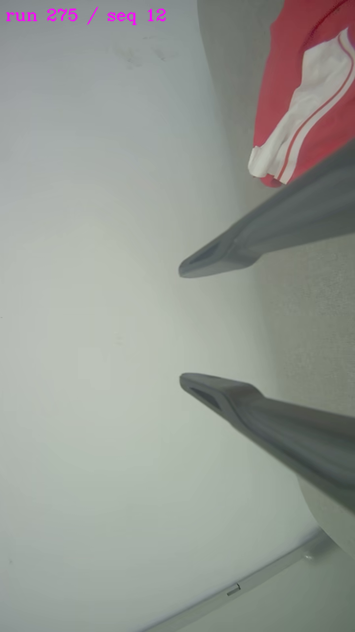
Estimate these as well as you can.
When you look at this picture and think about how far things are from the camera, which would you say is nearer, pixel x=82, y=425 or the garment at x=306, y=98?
the garment at x=306, y=98

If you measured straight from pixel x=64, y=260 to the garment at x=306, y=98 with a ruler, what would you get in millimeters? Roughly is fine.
493 mm

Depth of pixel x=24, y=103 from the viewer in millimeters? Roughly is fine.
535 mm

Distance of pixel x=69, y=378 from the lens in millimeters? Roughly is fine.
523 mm

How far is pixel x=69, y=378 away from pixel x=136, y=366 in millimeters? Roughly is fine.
147 mm

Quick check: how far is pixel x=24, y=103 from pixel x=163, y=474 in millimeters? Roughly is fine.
925 mm

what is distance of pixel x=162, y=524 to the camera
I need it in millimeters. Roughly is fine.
544 mm

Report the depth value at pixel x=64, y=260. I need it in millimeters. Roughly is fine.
537 mm

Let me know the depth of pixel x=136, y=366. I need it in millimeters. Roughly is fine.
558 mm

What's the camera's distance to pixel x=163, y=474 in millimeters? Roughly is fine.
554 mm

